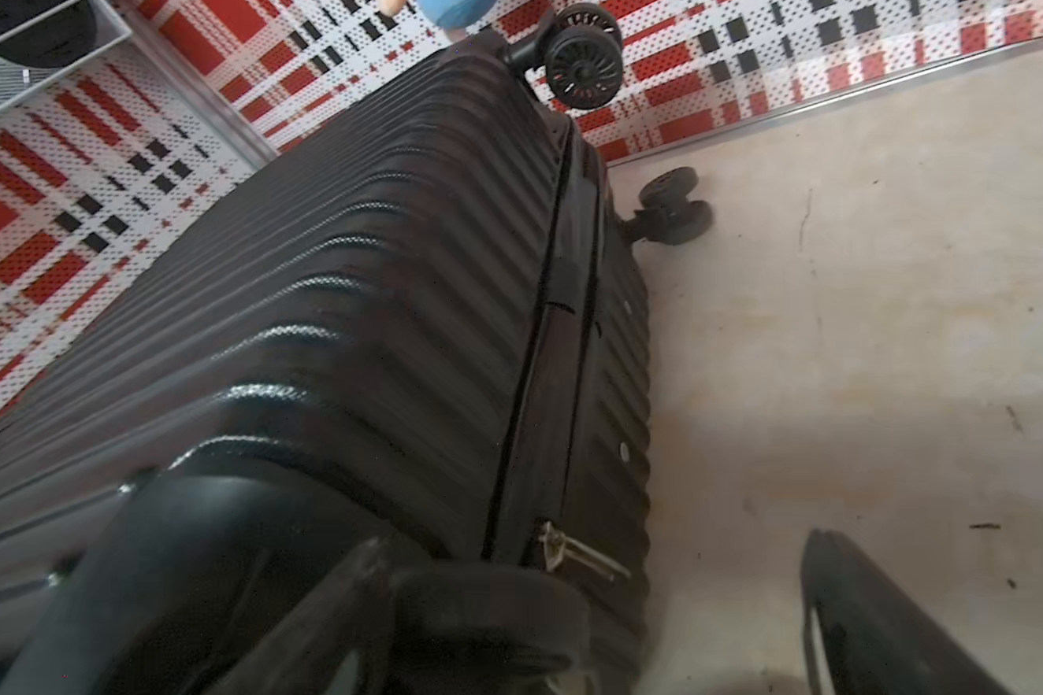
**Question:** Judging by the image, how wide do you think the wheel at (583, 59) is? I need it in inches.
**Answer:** around 1.9 inches

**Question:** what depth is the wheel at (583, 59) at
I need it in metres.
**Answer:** around 0.339 metres

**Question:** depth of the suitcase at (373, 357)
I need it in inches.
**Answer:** around 6.7 inches

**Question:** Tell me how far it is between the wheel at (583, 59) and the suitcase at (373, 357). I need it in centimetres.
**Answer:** around 24.0 centimetres

